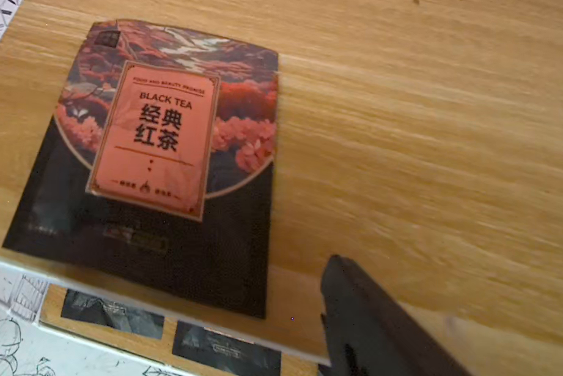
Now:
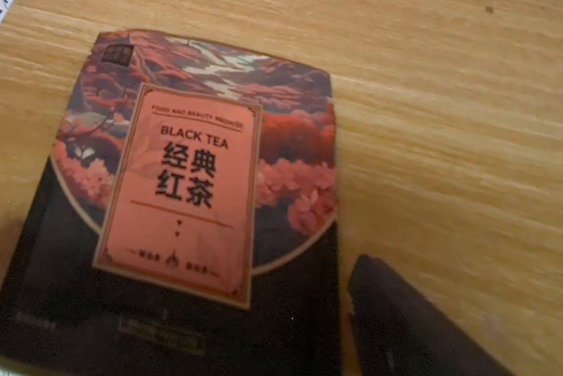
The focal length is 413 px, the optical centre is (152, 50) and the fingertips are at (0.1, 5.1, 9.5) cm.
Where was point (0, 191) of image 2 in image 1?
[15, 142]
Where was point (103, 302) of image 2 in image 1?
[93, 217]
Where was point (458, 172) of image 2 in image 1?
[374, 127]
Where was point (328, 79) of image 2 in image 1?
[276, 57]
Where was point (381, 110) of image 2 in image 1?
[317, 81]
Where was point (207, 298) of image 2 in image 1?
[170, 213]
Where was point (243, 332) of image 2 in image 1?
[196, 237]
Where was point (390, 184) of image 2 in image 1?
[319, 136]
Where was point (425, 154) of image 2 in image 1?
[349, 114]
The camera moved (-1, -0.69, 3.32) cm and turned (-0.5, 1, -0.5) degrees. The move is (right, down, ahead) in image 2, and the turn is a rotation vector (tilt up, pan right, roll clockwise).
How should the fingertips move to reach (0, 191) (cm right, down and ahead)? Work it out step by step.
In image 1: (15, 142)
Lens distortion: small
Corrected for the turn = (15, 142) rotated by (0.5, -1, 0.5) degrees = (6, 138)
Parallax in y = 138 - 191 = -53 px
Pixels from centre = 138 - 50 = 88 px
Depth = (focal length · move down - pixels from centre · move ahead) / parallax = (413 · (-0.69) - 88 · 3.32) / (-53) = (-284.97 - 292.16) / (-53) = -577.13 / (-53) = 10.9 cm
Right of the camera ≈ -4.0 cm
Down from the camera ≈ 3.5 cm
From the fingertips = (right, down, depth) - fingertips = (-4.0, 3.5, 10.9) - (0.1, 5.1, 9.5) = (-4.1, -1.6, 1.4) cm
Would closing now pinch that exact spot? no
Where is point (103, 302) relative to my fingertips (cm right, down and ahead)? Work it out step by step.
In image 1: (93, 217)
Lens distortion: small
Corrected for the turn = (93, 217) rotated by (0.5, -1, 0.5) degrees = (84, 213)
Parallax in y = 213 - 302 = -89 px
Pixels from centre = 213 - 50 = 163 px
Depth = (focal length · move down - pixels from centre · move ahead) / parallax = (413 · (-0.69) - 163 · 3.32) / (-89) = (-284.97 - 541.16) / (-89) = -826.13 / (-89) = 9.3 cm
Right of the camera ≈ -1.1 cm
Down from the camera ≈ 5.3 cm
From the fingertips = (right, down, depth) - fingertips = (-1.1, 5.3, 9.3) - (0.1, 5.1, 9.5) = (-1.2, 0.2, -0.2) cm
Would closing now pinch that exact spot? yes
